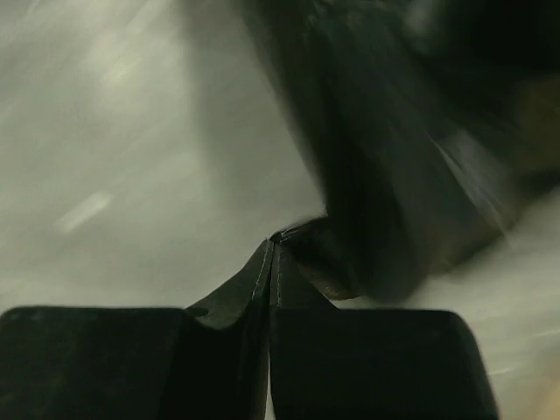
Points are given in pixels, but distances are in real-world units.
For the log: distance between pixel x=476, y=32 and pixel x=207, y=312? It's about 18.9 cm.
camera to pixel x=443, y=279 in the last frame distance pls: Roughly 21.8 cm.
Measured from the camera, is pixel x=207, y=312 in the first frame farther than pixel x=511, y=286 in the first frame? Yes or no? no
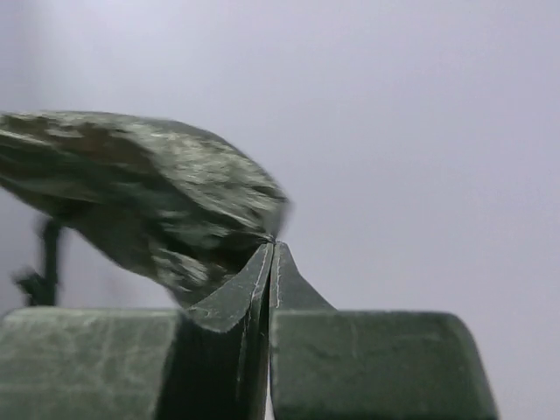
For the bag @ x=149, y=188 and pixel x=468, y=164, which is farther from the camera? Pixel x=468, y=164, I'd say.
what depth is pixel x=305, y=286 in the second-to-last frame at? I'd say 9.5 cm.
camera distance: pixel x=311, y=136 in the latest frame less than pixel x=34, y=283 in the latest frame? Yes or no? yes
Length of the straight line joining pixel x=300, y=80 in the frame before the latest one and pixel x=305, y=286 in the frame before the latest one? Just about 12.0 cm.
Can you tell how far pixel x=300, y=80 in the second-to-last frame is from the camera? Somewhere near 17.7 cm.
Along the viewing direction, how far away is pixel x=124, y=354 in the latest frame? 3.1 cm or so.
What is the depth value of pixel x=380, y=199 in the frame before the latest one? 19.4 cm or so.
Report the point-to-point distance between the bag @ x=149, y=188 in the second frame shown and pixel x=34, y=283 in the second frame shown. Best guess: 66.2 cm.
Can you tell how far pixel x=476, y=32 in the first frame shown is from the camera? I'd estimate 17.4 cm.
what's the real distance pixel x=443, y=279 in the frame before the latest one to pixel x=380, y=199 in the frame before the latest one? Close to 7.3 cm.
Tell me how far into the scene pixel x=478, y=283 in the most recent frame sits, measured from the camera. 45.7 cm.
